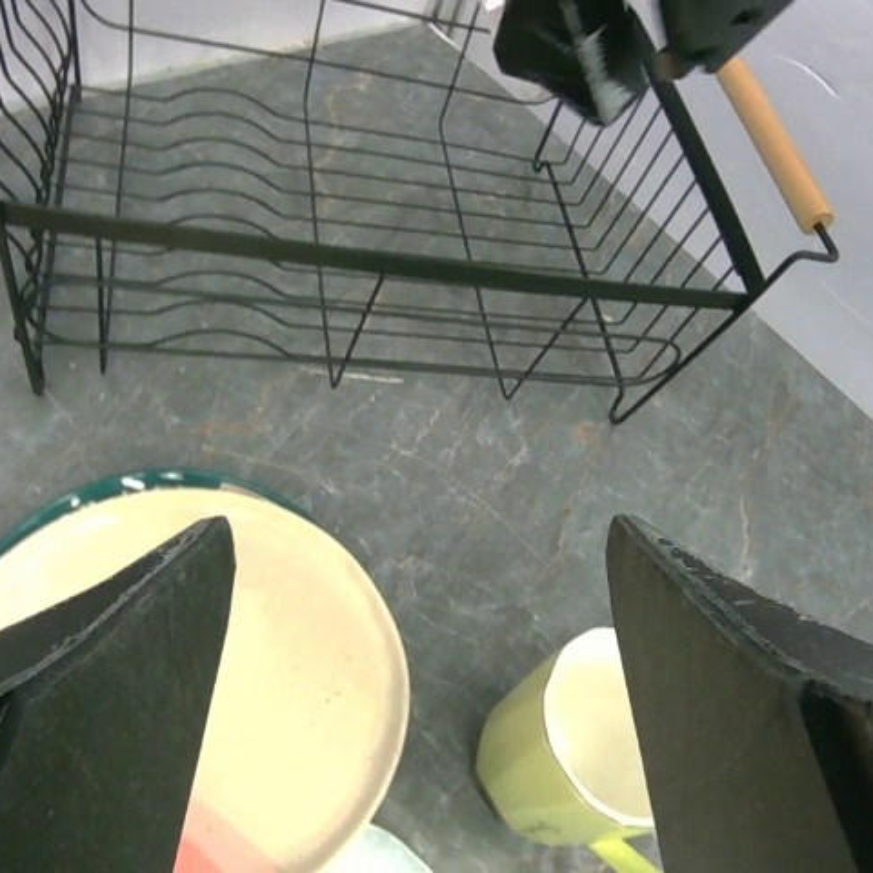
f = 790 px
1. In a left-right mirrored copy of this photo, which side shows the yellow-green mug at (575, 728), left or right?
left
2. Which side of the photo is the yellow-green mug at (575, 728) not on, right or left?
left
